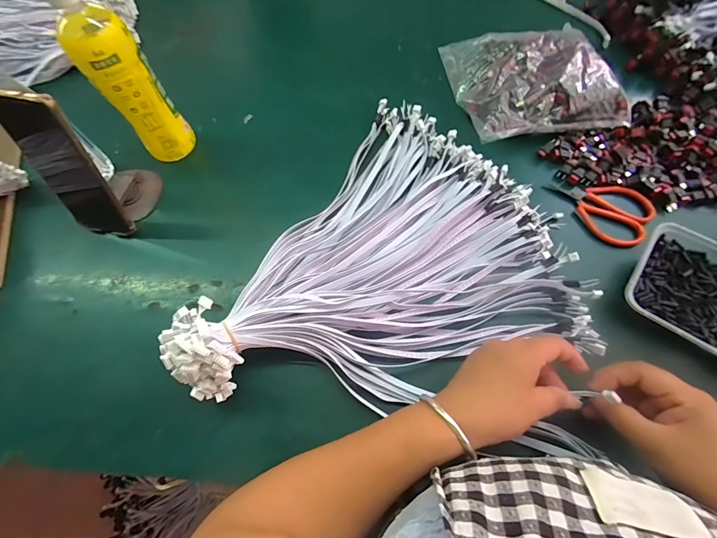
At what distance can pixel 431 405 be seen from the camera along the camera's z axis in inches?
10.63

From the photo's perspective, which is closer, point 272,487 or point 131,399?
point 272,487

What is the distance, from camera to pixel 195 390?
321mm

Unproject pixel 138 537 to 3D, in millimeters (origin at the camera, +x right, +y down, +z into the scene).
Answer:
(-546, 664, 866)

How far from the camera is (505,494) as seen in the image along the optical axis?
20.6 centimetres

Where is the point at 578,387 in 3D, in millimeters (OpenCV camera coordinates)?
(184, 99, 292)

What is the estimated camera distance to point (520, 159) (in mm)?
448

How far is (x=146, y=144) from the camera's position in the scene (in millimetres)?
462

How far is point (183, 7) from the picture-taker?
0.647 m

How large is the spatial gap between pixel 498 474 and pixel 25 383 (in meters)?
0.484

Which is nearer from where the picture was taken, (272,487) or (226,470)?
(272,487)

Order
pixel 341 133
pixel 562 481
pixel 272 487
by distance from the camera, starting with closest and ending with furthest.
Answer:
1. pixel 562 481
2. pixel 272 487
3. pixel 341 133

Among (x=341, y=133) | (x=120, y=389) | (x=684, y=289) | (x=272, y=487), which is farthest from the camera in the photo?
(x=341, y=133)

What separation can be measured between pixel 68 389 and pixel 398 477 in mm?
368

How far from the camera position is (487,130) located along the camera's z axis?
0.419m

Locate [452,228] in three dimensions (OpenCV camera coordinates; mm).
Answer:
(105, -46, 389)

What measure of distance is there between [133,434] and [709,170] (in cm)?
66.9

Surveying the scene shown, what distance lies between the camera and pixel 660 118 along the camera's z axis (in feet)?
1.350

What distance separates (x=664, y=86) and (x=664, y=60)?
1.36 inches

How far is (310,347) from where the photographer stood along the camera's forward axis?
1.135ft

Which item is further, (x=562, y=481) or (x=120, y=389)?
(x=120, y=389)

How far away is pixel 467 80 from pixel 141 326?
52.0cm

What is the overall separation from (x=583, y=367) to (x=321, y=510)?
23.3 centimetres
